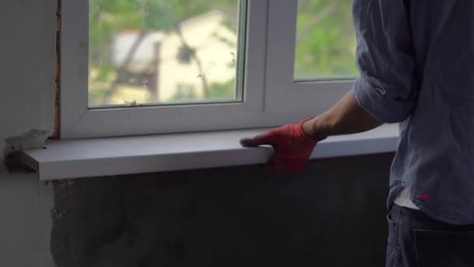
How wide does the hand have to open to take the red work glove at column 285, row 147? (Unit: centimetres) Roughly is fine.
10 cm
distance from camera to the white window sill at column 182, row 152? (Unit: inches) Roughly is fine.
89 in
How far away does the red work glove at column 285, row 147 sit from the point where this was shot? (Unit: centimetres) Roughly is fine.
233 cm
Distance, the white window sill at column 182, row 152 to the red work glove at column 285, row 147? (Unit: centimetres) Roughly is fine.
23 cm
